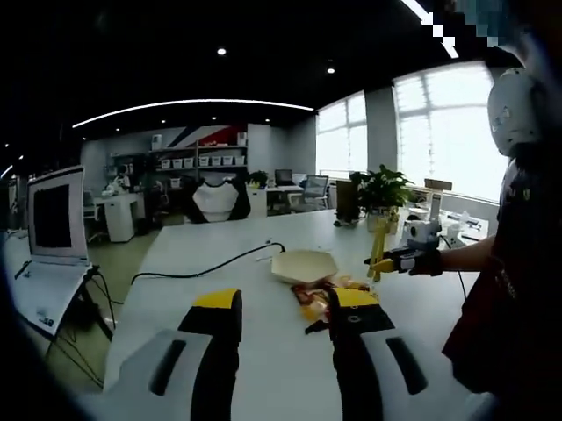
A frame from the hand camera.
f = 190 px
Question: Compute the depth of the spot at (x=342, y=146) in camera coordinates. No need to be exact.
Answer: 137 inches.

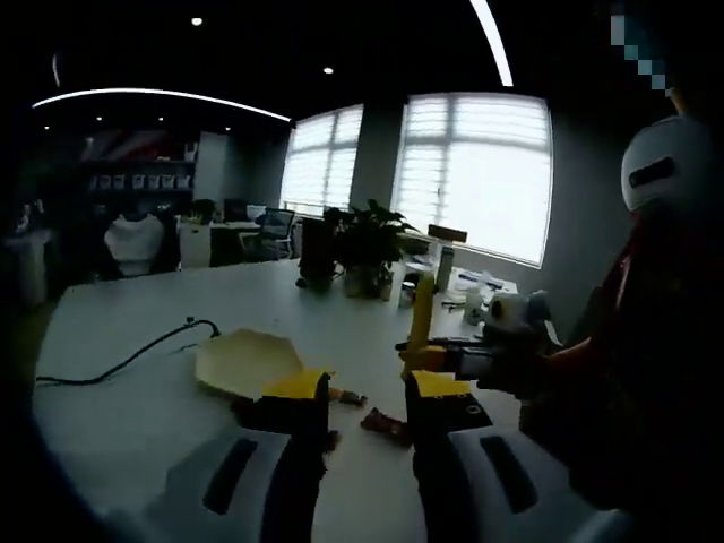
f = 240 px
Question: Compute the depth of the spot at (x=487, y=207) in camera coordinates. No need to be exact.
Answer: 83 inches.

